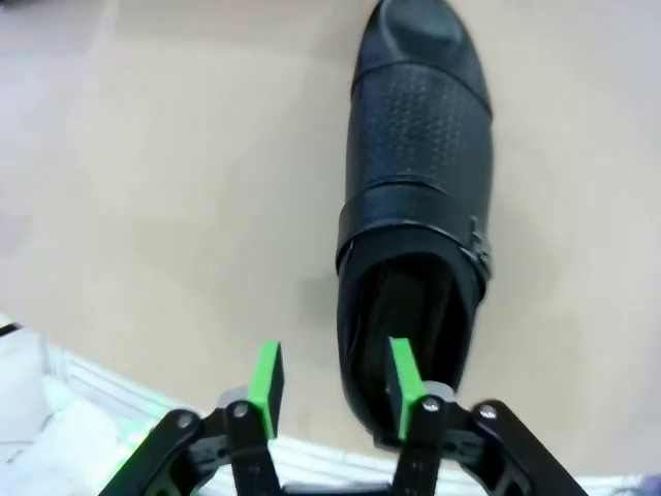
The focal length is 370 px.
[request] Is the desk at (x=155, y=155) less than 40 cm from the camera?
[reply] yes
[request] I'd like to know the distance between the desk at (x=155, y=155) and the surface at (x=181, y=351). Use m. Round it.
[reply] I get 0.16 m.
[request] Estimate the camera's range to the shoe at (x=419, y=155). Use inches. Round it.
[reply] Its depth is about 7 in.
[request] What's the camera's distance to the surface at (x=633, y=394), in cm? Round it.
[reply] Approximately 24 cm.
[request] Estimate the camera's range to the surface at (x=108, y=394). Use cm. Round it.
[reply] The depth is 50 cm.
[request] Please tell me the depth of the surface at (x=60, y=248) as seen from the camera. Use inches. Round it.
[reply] Looks like 12 in.
